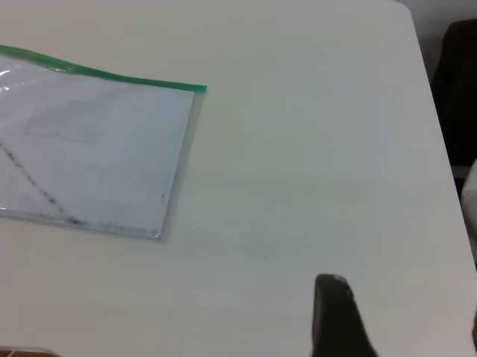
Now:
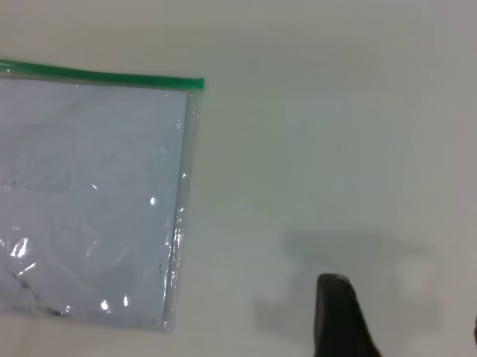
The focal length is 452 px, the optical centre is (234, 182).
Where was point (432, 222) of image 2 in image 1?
[366, 183]
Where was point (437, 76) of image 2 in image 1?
[366, 100]
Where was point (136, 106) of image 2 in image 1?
[157, 98]
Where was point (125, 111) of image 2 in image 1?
[148, 99]
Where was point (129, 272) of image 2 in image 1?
[137, 198]
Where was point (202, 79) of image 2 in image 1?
[205, 86]
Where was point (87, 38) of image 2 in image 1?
[127, 57]
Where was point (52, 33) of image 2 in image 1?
[103, 52]
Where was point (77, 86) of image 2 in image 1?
[115, 83]
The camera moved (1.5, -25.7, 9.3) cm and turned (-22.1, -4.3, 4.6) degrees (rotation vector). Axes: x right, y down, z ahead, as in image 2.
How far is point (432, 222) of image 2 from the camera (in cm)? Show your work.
Match in image 1: (366, 183)
Lens distortion: small
Corrected for the turn = (366, 183) rotated by (22.1, 4.3, -4.6) degrees = (409, -17)
Disparity in y = -17 - 222 = -239 px
Pixels from centre = -17 - 182 = -199 px
Depth = (focal length × move down - pixels from centre × move ahead) / disparity = (452 × (-25.7) - (-199) × 9.3) / (-239) = (-11616.4 - (-1850.7)) / (-239) = -9765.7 / (-239) = 40.9 cm
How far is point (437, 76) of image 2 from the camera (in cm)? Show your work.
Match in image 1: (366, 100)
Lens distortion: small
Corrected for the turn = (366, 100) rotated by (22.1, 4.3, -4.6) degrees = (414, -125)
Disparity in y = -125 - 76 = -201 px
Pixels from centre = -125 - 182 = -307 px
Depth = (focal length × move down - pixels from centre × move ahead) / disparity = (452 × (-25.7) - (-307) × 9.3) / (-201) = (-11616.4 - (-2855.1)) / (-201) = -8761.3 / (-201) = 43.6 cm
